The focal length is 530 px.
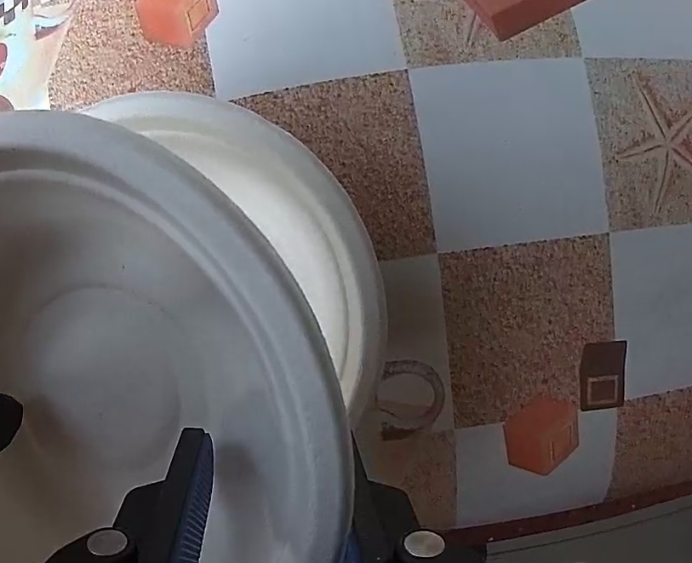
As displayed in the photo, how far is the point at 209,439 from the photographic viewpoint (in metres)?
0.113

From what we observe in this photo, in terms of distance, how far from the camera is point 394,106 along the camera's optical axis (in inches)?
6.68

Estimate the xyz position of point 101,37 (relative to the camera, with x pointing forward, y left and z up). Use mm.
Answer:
(166, 88, 93)

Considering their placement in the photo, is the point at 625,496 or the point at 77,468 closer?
the point at 77,468

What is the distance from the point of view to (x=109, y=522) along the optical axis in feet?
0.426

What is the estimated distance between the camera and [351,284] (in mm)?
129

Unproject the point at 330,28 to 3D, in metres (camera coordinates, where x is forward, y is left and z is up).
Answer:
(0.165, 0.003, 0.086)

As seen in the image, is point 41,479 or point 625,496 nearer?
point 41,479

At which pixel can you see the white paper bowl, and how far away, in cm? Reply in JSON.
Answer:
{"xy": [305, 230], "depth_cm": 12.9}

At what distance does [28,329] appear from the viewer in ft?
0.405

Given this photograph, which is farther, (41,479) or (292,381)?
(41,479)

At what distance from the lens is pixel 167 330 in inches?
4.82

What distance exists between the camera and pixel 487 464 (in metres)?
0.187

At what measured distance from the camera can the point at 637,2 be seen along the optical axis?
159mm

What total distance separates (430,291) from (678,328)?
0.344 ft

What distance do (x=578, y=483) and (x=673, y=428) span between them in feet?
0.156

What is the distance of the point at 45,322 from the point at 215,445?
2.25 inches

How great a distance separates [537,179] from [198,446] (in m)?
0.139

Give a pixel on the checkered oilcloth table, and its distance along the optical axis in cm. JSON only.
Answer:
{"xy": [517, 135], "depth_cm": 17.0}
